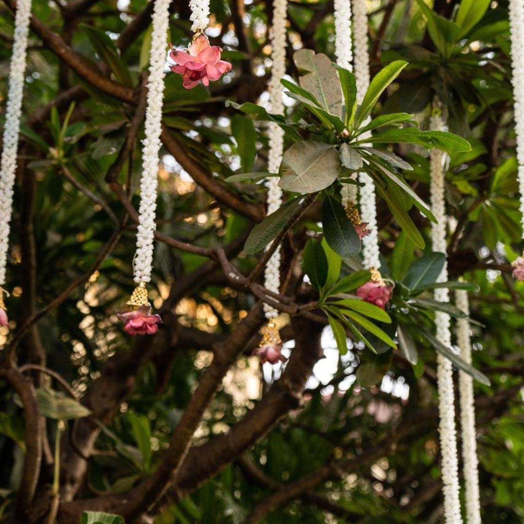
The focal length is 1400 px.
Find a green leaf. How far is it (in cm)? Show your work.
Location: (320, 80)
Endpoints: (301, 49), (341, 116)
Span in pixels = sqrt((341 - 301)**2 + (116 - 49)**2) = 78 px
Real span ~ 11.6 cm
Depth = focal length * real span / span in pixels = 1400 * 11.6 / 78 = 208.2 cm
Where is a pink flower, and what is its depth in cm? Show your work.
Location: (199, 62)
Endpoints: (171, 59), (231, 65)
Span in pixels = sqrt((231 - 171)**2 + (65 - 59)**2) = 60 px
Real span ~ 7.8 cm
Depth = focal length * real span / span in pixels = 1400 * 7.8 / 60 = 182.0 cm
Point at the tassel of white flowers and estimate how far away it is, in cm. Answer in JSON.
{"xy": [445, 362], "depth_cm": 236.5}
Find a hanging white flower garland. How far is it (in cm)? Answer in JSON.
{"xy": [156, 92], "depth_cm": 213.5}
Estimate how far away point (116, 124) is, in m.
2.592
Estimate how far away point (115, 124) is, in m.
2.596
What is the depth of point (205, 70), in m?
1.808
